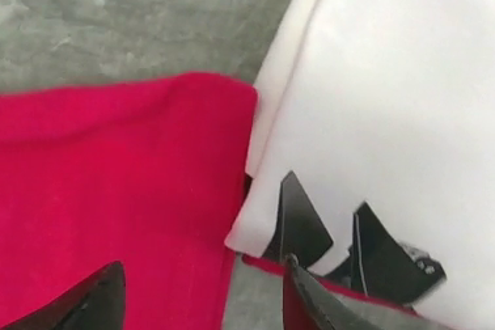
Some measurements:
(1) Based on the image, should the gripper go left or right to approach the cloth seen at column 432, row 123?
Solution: Right.
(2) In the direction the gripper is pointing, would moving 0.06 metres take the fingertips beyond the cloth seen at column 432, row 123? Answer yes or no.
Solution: No.
